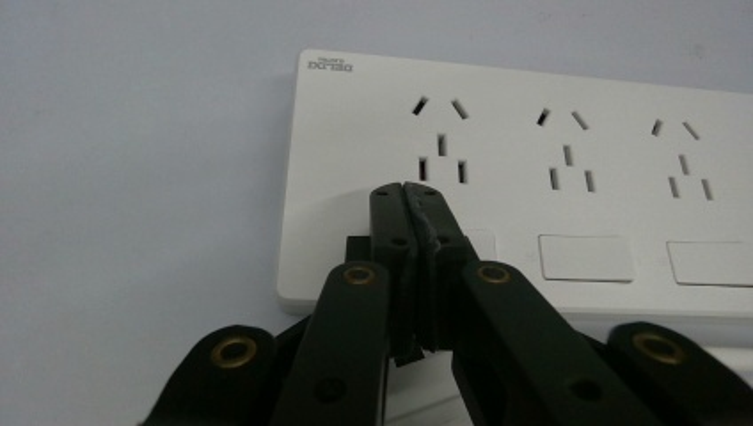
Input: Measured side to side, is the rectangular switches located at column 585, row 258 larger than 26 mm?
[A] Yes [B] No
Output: B
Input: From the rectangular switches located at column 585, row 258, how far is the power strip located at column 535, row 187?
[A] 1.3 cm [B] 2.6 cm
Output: B
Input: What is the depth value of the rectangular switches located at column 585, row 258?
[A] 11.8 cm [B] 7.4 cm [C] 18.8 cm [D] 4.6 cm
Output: A
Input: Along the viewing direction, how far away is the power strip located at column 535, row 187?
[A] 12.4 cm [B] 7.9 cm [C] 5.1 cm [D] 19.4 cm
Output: A
